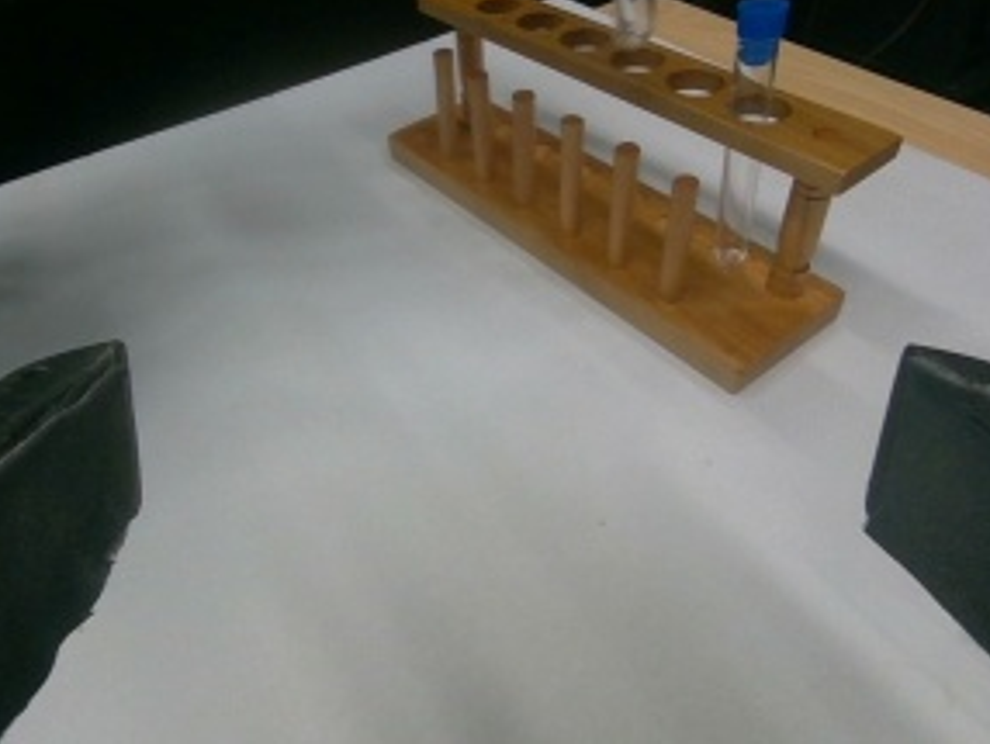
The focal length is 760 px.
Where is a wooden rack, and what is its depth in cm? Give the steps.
Location: (617, 233)
Edge pixels: (580, 286), (668, 49)
Span in the image = sqrt((668 - 580)^2 + (286 - 49)^2) = 253 px
True span ≈ 10.6 cm
Depth = focal length * true span / span in the image = 760 * 10.6 / 253 = 31.8 cm
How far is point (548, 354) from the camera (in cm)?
31.5
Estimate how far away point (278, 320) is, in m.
0.346
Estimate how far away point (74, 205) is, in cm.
43.4
